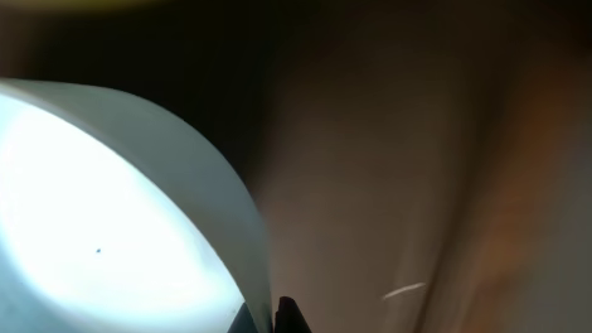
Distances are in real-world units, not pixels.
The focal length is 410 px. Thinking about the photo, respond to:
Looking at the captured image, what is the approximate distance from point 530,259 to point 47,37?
9.04 inches

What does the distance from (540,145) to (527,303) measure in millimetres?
76

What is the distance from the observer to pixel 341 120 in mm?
169

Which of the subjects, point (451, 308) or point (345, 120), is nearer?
point (345, 120)

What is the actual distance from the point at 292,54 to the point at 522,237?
0.453 feet

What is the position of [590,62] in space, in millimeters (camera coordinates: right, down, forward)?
(121, -43, 182)

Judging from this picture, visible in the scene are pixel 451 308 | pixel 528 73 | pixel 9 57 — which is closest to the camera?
pixel 9 57

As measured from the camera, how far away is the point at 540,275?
196 millimetres

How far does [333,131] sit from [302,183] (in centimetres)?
2.5

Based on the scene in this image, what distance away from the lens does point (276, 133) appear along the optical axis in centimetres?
16.6

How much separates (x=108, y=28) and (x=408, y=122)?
122mm

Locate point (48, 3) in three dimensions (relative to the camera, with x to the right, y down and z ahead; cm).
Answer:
(-8.9, -5.9, 14.1)

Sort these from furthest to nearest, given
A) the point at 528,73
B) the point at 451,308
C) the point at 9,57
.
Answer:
the point at 451,308 > the point at 528,73 > the point at 9,57

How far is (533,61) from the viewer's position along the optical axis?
177 millimetres

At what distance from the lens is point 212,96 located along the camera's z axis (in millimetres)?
159

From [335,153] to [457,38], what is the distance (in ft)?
0.215

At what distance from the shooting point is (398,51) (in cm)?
16.6

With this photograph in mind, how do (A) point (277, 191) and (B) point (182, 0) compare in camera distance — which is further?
(A) point (277, 191)

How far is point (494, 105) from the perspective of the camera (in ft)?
0.586

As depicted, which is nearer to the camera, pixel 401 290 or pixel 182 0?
pixel 182 0

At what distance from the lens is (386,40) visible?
165mm

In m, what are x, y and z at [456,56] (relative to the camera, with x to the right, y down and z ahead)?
(0.063, -0.044, 0.171)

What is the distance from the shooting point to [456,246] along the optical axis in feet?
0.636
